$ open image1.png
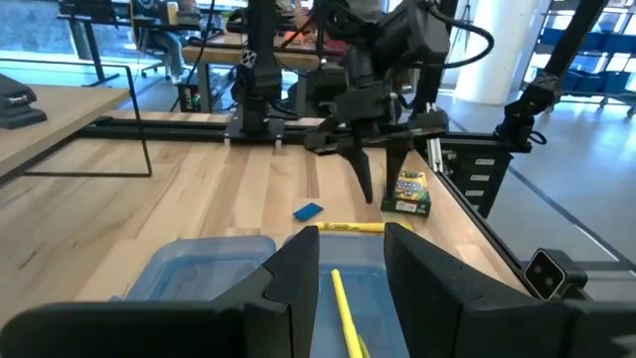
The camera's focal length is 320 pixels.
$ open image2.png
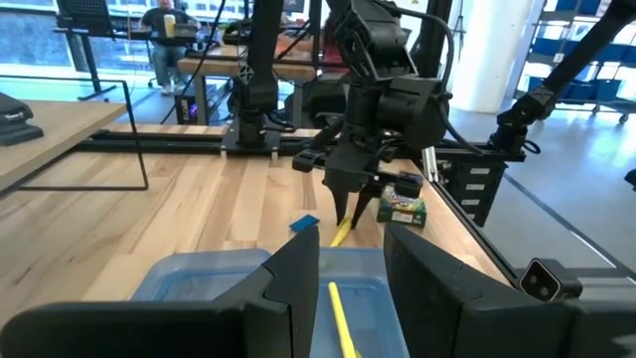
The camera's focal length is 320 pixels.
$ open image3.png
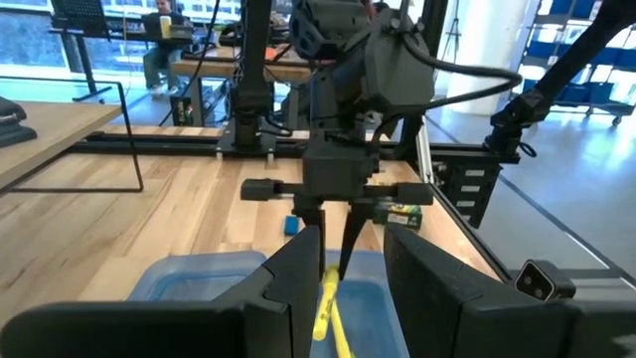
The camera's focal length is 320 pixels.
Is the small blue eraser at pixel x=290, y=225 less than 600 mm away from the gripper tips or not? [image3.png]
Yep
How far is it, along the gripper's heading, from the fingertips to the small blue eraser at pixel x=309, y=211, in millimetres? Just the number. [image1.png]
344
